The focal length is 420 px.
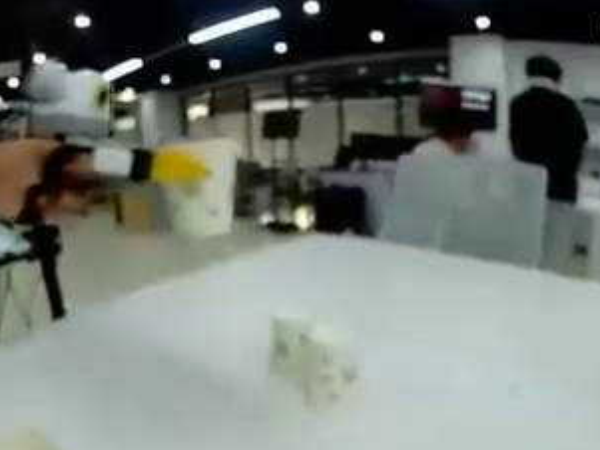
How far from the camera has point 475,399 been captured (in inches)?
17.02

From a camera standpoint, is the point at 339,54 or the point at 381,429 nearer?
the point at 381,429

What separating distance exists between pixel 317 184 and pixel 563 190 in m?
3.30

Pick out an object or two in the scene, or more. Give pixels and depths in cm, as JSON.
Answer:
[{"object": "cups", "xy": [313, 359], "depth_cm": 41.4}]

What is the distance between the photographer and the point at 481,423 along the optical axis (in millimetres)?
386

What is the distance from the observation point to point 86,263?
13.508ft

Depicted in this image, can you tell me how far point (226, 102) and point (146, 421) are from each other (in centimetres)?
597.8

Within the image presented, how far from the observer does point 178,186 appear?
0.35 meters

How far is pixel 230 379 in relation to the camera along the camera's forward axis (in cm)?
48.8

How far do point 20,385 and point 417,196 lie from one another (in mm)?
1057

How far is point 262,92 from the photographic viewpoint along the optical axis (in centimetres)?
592.8

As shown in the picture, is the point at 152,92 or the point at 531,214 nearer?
the point at 531,214

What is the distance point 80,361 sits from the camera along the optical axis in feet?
1.70

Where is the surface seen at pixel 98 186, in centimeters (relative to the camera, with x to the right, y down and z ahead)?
(-19.1, -4.2, 37.3)

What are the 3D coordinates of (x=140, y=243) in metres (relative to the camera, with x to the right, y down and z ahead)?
(-1.927, 0.199, 4.880)

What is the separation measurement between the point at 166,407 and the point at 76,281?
371.1 centimetres

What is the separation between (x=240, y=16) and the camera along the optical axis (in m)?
4.39

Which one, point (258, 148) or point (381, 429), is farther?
point (258, 148)
